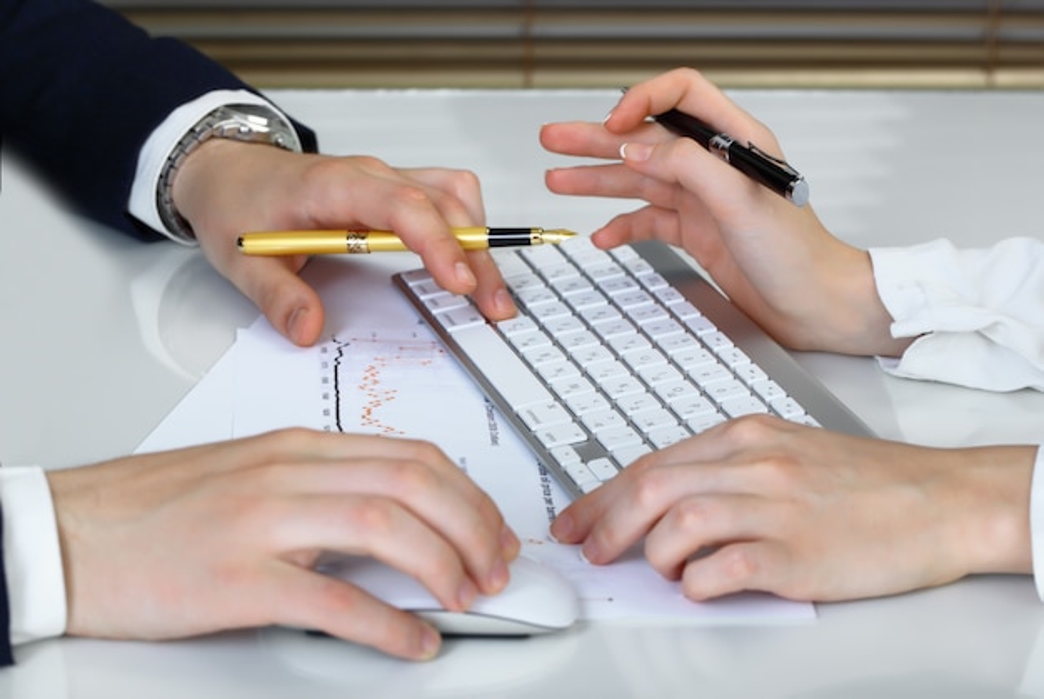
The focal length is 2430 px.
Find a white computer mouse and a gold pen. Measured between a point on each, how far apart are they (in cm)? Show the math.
White computer mouse: at (484, 616), depth ≈ 80.2 cm
Gold pen: at (391, 239), depth ≈ 101.0 cm
Difference across the image ≈ 14.0 cm
Depth difference = 101.0 - 80.2 = 20.8 cm
Total distance = sqrt(difference across the image^2 + depth difference^2) = sqrt(14.0^2 + 20.8^2) = 25.1 cm
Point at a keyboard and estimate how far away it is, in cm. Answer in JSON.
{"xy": [617, 357], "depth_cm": 95.3}
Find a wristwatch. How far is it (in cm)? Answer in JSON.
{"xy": [220, 129], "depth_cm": 111.4}
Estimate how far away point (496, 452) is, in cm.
90.9
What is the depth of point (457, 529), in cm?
80.0
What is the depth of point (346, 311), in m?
1.027
